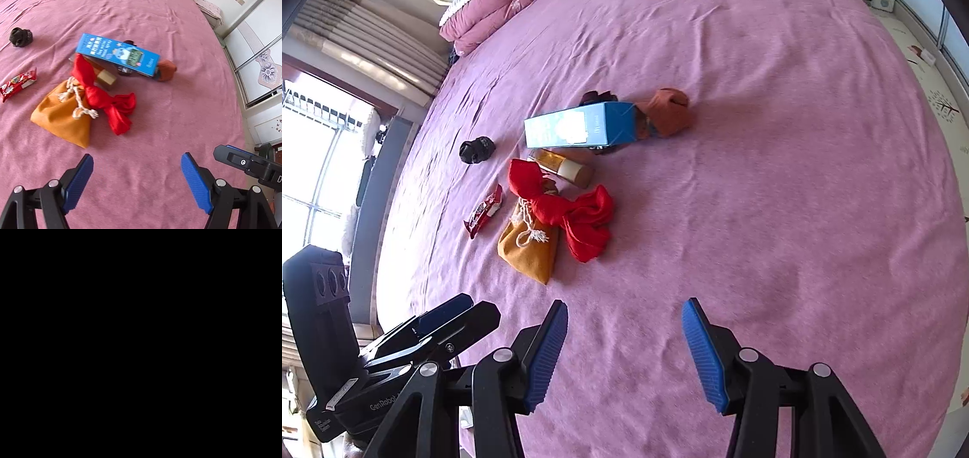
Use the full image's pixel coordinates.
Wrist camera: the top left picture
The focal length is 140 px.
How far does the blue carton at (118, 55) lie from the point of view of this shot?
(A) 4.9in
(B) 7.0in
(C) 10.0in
C
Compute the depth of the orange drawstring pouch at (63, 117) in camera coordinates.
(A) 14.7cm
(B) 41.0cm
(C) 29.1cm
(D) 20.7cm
D
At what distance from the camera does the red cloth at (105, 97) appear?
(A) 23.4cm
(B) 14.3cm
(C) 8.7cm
A
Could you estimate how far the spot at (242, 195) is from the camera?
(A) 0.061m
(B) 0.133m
A
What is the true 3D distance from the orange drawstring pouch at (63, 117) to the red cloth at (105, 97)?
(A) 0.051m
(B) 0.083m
B
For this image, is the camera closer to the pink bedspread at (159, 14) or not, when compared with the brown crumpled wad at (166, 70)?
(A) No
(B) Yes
A
